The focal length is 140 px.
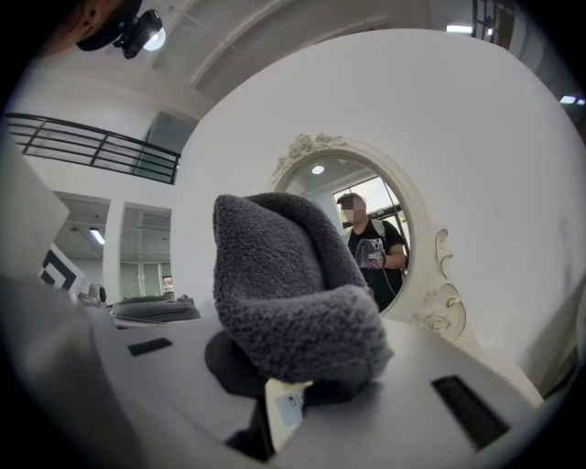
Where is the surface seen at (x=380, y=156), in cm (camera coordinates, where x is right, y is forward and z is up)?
(23.3, 31.8, 21.1)

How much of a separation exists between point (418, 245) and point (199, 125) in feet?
9.566

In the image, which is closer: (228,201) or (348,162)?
(228,201)

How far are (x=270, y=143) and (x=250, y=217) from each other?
0.610 meters

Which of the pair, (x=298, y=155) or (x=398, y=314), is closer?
(x=398, y=314)

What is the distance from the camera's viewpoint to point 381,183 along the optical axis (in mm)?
346

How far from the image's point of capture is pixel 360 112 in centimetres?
33.6

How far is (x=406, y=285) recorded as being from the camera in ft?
0.939

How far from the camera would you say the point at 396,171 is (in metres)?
0.295

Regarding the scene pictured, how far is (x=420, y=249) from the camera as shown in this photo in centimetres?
25.8

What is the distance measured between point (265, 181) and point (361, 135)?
0.380 meters

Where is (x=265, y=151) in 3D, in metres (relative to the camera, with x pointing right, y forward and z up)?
(-0.134, 0.559, 0.362)

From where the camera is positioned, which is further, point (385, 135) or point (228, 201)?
point (385, 135)

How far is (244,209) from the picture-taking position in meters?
0.081

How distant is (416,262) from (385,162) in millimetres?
266

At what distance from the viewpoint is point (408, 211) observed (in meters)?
0.281

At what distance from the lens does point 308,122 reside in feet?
1.448

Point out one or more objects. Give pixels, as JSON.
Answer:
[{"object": "mirror", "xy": [403, 228]}]
